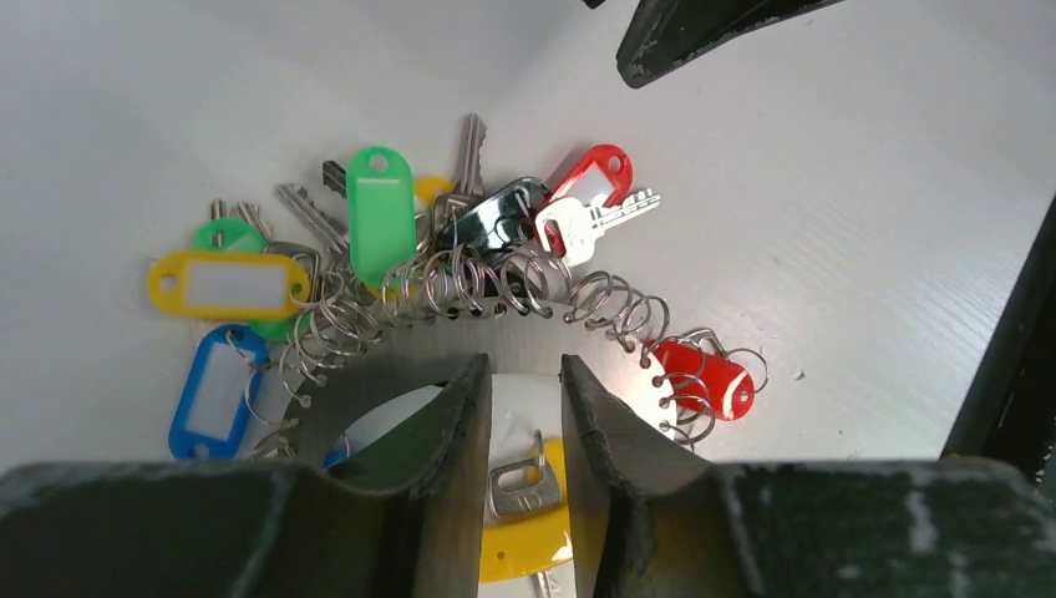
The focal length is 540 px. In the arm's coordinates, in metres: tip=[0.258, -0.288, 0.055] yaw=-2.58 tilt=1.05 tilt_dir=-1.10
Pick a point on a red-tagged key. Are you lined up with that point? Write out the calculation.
Red-tagged key: pixel (727, 380)
Going straight down, the gripper lands at: (509, 370)
Error right in the picture ≈ 0.081 m
Error up in the picture ≈ -0.004 m
Picture right, in the arm's axes = (cos(yaw), sin(yaw)) = (cos(-2.58), sin(-2.58)) = (-0.846, -0.533)
Picture up, in the arm's axes = (-sin(yaw), cos(yaw)) = (0.533, -0.846)
Move = error right × picture right + error up × picture up = 0.081 × (-0.846, -0.533) + (-0.004) × (0.533, -0.846) = (-0.071, -0.040) m
New position = tip + move = (0.258, -0.288) + (-0.071, -0.040) = (0.187, -0.328) m
Length of the move = √((-0.071)² + (-0.040)²) = 0.081 m
Lined up (within 0.02 m)? 0.081 ≥ 0.02, so no
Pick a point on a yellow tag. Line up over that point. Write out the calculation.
Yellow tag: pixel (214, 285)
Going straight down, the gripper lands at: (509, 370)
Error right in the picture ≈ -0.096 m
Error up in the picture ≈ 0.027 m
Picture right, in the arm's axes = (cos(yaw), sin(yaw)) = (cos(-2.58), sin(-2.58)) = (-0.846, -0.533)
Picture up, in the arm's axes = (-sin(yaw), cos(yaw)) = (0.533, -0.846)
Move = error right × picture right + error up × picture up = -0.096 × (-0.846, -0.533) + 0.027 × (0.533, -0.846) = (0.096, 0.028) m
New position = tip + move = (0.258, -0.288) + (0.096, 0.028) = (0.354, -0.260) m
Length of the move = √(0.096² + 0.028²) = 0.100 m
Lined up before the move (within 0.02 m)? 0.100 ≥ 0.02, so no
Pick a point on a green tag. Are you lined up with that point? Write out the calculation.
Green tag: pixel (379, 181)
Going straight down, the gripper lands at: (509, 370)
Error right in the picture ≈ -0.045 m
Error up in the picture ≈ 0.064 m
Picture right, in the arm's axes = (cos(yaw), sin(yaw)) = (cos(-2.58), sin(-2.58)) = (-0.846, -0.533)
Picture up, in the arm's axes = (-sin(yaw), cos(yaw)) = (0.533, -0.846)
Move = error right × picture right + error up × picture up = -0.045 × (-0.846, -0.533) + 0.064 × (0.533, -0.846) = (0.072, -0.030) m
New position = tip + move = (0.258, -0.288) + (0.072, -0.030) = (0.330, -0.318) m
Length of the move = √(0.072² + (-0.030)²) = 0.078 m
Lined up (within 0.02 m)? 0.078 ≥ 0.02, so no
